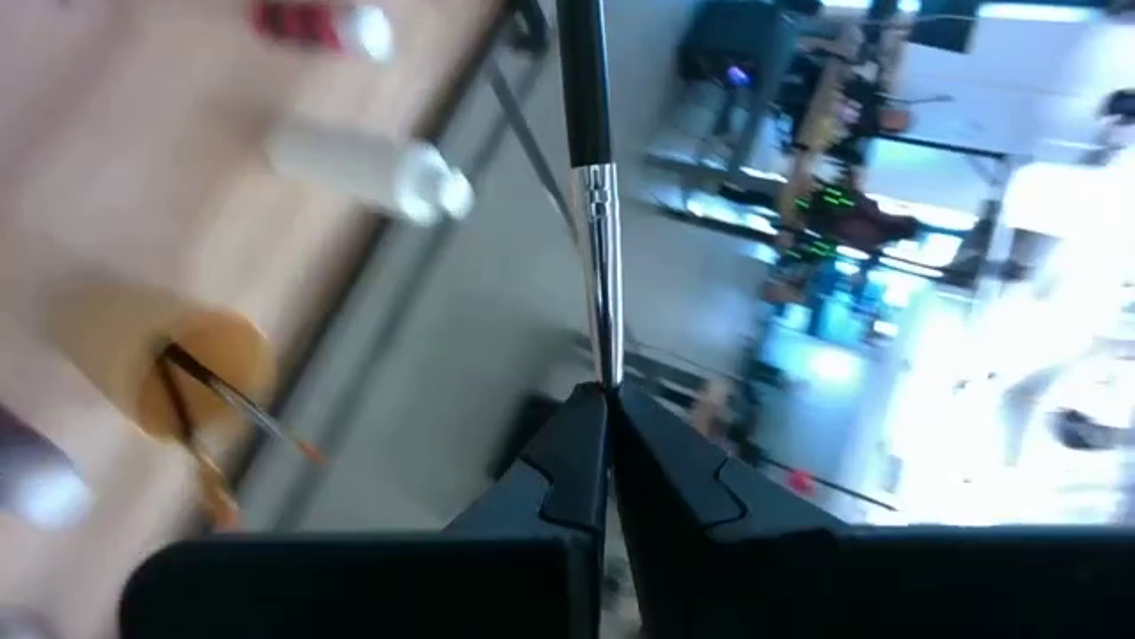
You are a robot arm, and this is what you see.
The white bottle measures 2 inches across.
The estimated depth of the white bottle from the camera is 15 inches.
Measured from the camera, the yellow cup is 13 inches away.
